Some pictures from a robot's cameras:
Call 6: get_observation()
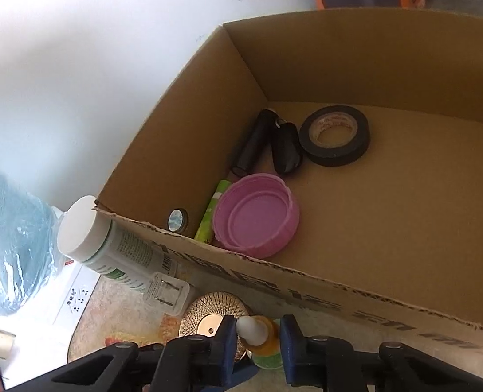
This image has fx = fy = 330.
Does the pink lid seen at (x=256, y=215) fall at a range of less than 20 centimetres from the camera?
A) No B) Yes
A) No
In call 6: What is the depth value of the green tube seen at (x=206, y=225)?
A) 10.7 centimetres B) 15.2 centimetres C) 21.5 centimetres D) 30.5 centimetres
D) 30.5 centimetres
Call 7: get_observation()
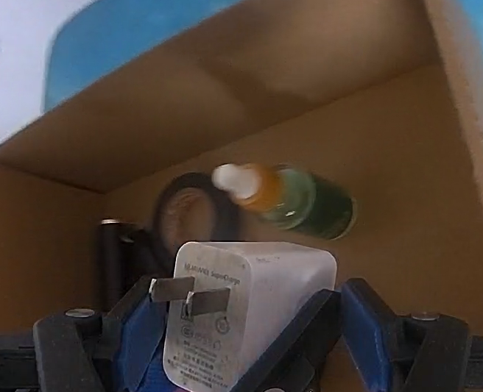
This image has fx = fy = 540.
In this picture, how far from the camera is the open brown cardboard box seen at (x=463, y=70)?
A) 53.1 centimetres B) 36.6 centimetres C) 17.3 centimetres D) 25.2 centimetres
C) 17.3 centimetres
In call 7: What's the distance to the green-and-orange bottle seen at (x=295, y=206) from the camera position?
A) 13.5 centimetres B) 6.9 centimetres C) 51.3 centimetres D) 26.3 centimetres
D) 26.3 centimetres
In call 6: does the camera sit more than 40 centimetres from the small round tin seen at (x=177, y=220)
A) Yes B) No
B) No
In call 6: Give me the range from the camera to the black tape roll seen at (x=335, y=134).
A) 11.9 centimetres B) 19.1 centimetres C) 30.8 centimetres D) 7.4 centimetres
C) 30.8 centimetres
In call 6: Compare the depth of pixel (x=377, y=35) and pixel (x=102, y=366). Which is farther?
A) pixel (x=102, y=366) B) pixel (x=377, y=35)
B) pixel (x=377, y=35)
